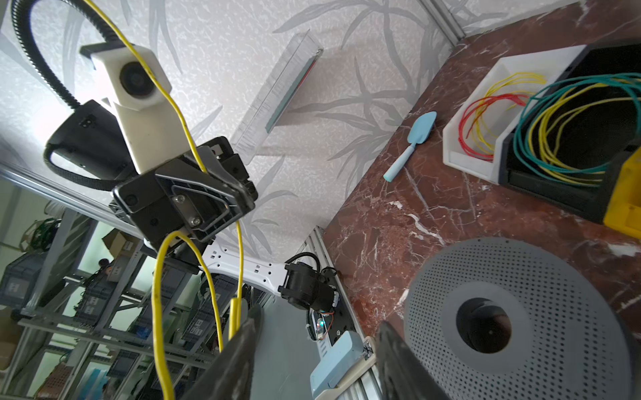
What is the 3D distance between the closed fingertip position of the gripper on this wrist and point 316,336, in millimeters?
533

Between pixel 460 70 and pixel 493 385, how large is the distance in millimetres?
658

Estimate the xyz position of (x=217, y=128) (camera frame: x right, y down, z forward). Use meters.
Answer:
(-0.288, -0.208, 0.683)

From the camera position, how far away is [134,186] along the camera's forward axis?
0.16 m

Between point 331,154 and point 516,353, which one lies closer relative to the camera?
point 516,353

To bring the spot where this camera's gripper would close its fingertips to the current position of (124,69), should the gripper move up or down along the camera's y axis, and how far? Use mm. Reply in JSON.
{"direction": "up", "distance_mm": 128}

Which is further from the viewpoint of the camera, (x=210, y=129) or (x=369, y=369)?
(x=210, y=129)

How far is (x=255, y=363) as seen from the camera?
751 mm

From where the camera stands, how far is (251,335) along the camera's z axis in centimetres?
8.7

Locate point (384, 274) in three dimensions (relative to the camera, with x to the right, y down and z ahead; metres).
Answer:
(0.156, 0.148, 0.486)

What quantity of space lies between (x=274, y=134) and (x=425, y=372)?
0.72m

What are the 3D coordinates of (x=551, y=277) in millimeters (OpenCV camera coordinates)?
(240, 71, 226)

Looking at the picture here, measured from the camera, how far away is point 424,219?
468mm

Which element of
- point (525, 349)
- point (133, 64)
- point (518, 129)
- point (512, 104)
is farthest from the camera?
point (512, 104)

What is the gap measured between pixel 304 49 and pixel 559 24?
0.51 meters

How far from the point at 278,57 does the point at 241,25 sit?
0.12 metres

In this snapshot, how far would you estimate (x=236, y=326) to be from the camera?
5.65 inches

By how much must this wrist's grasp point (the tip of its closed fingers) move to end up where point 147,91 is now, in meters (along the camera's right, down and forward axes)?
(-0.111, -0.121, 0.059)

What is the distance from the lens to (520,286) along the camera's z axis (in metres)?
0.24

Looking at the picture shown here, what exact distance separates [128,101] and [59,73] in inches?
27.67

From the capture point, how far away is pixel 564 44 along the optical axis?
400 millimetres

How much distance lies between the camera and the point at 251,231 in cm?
82.6

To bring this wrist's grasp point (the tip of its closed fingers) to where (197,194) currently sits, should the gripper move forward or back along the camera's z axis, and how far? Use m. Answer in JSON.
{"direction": "forward", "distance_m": 0.086}

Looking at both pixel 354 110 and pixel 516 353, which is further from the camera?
pixel 354 110

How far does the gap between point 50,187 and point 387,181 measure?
0.95m

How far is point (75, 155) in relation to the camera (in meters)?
0.20

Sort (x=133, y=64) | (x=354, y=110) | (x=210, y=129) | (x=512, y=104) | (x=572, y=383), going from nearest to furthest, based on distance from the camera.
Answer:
(x=133, y=64) → (x=572, y=383) → (x=512, y=104) → (x=210, y=129) → (x=354, y=110)
